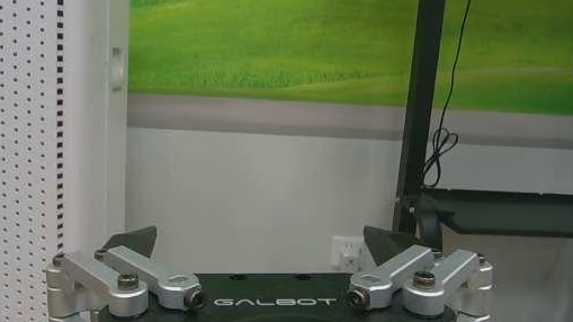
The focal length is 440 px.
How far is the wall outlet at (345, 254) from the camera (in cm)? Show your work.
True span ≈ 7.4 cm
Edge pixels: (331, 254), (360, 254)
Span in pixels = 360 − 331 = 29 px
Depth = focal length × true span ÷ span in pixels = 440 × 7.4 ÷ 29 = 112.3 cm
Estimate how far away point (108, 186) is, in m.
0.74
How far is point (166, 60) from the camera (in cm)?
107.2
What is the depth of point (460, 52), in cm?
107.0
